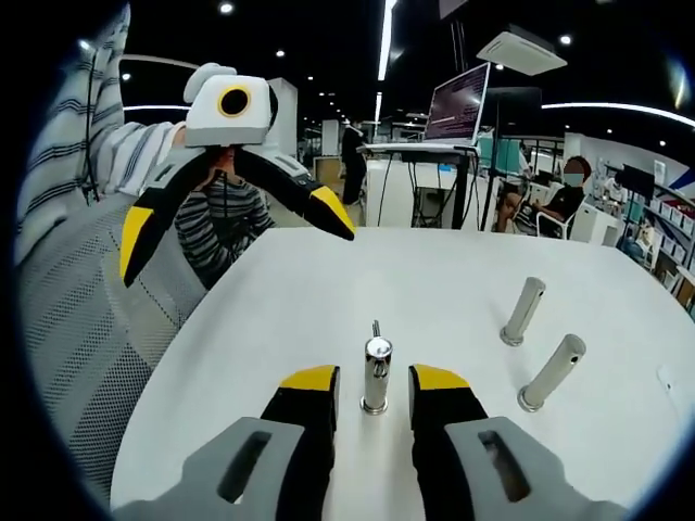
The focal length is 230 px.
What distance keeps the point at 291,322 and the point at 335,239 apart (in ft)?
0.679

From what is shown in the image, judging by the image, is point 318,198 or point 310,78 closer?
point 318,198

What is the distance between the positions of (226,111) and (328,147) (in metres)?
5.616

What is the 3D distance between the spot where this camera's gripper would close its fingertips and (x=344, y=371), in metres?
0.041

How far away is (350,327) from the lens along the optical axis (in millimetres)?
203

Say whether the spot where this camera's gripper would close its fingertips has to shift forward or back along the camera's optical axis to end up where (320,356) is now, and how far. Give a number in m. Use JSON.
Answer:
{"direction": "forward", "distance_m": 0.045}

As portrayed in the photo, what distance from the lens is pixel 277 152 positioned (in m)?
0.182

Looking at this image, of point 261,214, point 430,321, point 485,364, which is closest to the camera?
point 485,364

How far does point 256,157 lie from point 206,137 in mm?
51

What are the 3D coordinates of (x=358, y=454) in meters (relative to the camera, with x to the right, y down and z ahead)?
(-0.002, 0.111, 0.101)

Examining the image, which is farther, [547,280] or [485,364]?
[547,280]

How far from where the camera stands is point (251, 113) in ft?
0.465

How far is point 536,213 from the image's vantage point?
1.494 metres

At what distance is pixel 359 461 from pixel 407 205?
182.6 cm

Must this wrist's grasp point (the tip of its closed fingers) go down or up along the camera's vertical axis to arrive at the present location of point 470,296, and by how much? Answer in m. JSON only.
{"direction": "up", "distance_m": 0.025}

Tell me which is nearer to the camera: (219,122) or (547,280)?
(219,122)

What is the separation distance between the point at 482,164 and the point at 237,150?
1.881 m

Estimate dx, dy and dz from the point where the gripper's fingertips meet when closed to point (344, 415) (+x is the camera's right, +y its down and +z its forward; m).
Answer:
(-0.015, 0.035, 0.001)

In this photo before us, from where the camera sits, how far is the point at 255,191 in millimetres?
690

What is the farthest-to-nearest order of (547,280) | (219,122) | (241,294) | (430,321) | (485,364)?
(547,280), (241,294), (430,321), (485,364), (219,122)

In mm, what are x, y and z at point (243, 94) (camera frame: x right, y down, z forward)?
(-91, -131, 124)

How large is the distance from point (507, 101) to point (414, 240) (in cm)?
160.6

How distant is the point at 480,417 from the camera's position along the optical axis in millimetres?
63

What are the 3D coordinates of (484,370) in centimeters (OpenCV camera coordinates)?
(9.9, 8.5, 15.3)

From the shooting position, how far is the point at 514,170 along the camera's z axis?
1.271 meters

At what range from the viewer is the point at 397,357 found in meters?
0.172

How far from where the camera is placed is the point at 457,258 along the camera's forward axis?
1.078 feet
